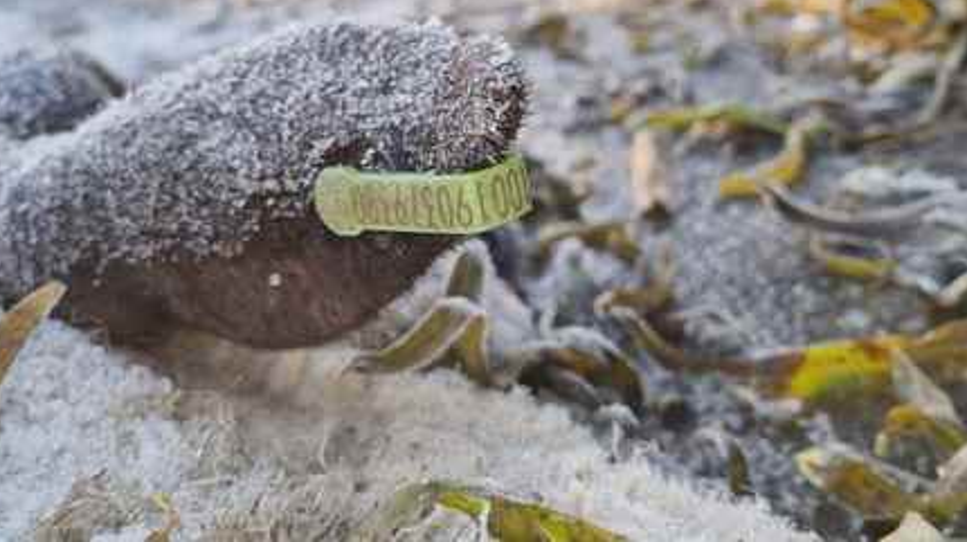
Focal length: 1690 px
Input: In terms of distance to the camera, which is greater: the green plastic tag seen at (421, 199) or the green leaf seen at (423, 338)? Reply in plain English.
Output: The more distant is the green leaf.
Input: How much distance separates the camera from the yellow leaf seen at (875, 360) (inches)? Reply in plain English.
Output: The yellow leaf seen at (875, 360) sits about 18.7 inches away.
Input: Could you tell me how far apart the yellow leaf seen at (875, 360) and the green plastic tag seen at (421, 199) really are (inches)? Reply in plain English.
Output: 6.5 inches or so.
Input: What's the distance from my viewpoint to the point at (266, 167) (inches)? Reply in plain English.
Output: The camera is 15.8 inches from the point at (266, 167).
